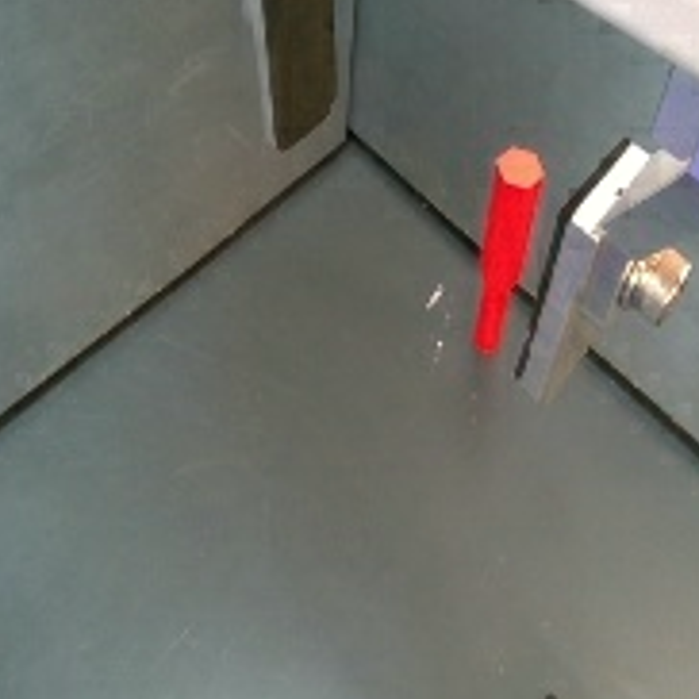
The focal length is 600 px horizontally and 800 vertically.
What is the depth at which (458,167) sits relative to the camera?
392 mm

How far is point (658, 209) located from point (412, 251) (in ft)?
0.983

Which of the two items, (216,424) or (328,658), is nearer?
(328,658)

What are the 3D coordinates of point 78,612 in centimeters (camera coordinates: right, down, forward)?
(-12.9, 9.4, 29.0)

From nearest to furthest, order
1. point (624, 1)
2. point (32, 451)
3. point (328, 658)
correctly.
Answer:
point (624, 1) < point (328, 658) < point (32, 451)

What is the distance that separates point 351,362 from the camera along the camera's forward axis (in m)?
0.354

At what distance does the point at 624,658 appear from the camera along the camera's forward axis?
27.3 cm

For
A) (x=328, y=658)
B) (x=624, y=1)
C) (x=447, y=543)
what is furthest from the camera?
(x=447, y=543)

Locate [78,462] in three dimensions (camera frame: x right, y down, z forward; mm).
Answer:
(-145, 46, 328)

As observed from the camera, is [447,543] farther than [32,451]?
No

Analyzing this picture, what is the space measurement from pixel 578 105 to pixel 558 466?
6.33 inches

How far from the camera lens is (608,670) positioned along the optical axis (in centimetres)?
27.1

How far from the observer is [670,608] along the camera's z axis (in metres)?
0.283

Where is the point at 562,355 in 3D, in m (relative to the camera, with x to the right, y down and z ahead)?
(0.045, 0.001, 0.126)

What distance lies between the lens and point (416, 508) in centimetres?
31.0

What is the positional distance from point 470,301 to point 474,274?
1.8 cm

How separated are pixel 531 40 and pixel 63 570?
13.62 inches

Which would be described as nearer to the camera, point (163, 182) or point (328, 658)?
point (328, 658)

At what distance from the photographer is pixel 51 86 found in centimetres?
34.0

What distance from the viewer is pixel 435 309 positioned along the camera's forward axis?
0.372 meters

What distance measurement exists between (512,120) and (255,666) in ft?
0.911

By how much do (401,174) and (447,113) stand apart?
1.74 inches

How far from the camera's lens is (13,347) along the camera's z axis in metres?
0.337
